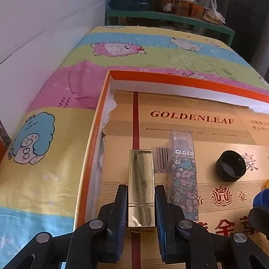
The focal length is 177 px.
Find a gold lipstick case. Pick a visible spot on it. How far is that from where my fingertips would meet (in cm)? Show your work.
Where the fingertips would meet: pixel (142, 190), depth ≈ 13.1 cm
Gold lipstick case: pixel (141, 186), depth ≈ 11.9 cm
Ahead = object depth − fingertip depth = 11.9 − 13.1 = -1.2 cm
Right of the fingertips ≈ -0.1 cm
Down from the fingertips ≈ -0.6 cm
Total distance = √(ahead² + right² + down²) = √((-1.2)² + (-0.1)² + (-0.6)²) = 1.3 cm
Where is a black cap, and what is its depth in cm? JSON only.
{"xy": [230, 165], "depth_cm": 16.0}
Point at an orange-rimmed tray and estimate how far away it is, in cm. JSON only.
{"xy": [100, 108], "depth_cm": 16.4}
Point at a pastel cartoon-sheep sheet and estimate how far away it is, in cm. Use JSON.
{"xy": [46, 165], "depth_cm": 14.7}
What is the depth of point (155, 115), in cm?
20.5
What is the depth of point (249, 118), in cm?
23.1
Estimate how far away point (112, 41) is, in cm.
38.6
